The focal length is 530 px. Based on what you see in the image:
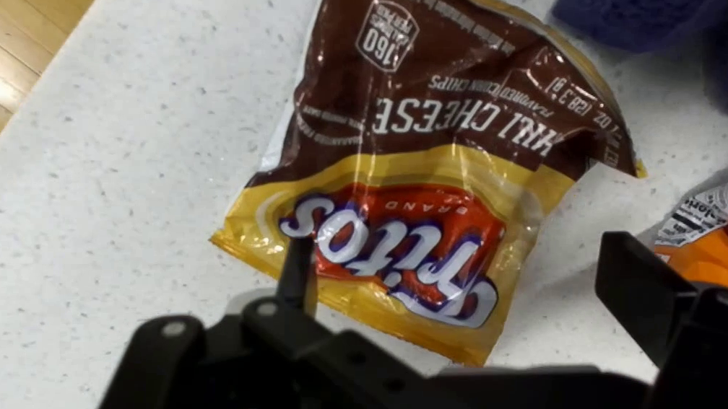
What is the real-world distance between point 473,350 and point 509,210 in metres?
0.060

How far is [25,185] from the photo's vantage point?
0.197 meters

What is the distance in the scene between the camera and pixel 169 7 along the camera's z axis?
0.535 ft

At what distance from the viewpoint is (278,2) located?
0.530 ft

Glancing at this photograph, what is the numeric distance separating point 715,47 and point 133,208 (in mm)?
204

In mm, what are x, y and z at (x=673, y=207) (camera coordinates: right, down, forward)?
(115, 1, 198)

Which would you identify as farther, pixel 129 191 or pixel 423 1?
pixel 129 191

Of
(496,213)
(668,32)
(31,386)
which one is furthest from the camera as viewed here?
(31,386)

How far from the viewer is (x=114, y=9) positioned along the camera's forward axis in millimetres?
164

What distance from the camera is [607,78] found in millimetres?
174

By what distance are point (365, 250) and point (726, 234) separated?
0.128 meters

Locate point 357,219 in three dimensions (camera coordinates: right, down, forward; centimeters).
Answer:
(-0.2, 0.5, 18.5)

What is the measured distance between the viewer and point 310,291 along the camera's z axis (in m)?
0.136

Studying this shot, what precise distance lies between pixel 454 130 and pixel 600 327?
4.65 inches

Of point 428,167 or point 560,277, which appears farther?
point 560,277

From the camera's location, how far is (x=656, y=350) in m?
0.133

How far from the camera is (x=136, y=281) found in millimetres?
219

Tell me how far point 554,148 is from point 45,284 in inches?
8.18

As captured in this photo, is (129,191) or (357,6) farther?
(129,191)

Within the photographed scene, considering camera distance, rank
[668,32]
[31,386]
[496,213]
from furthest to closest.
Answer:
1. [31,386]
2. [496,213]
3. [668,32]

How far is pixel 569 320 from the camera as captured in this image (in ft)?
0.742

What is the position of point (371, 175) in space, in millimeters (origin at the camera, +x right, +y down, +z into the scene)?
(3, -10, 178)

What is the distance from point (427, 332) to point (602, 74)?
11.0 centimetres
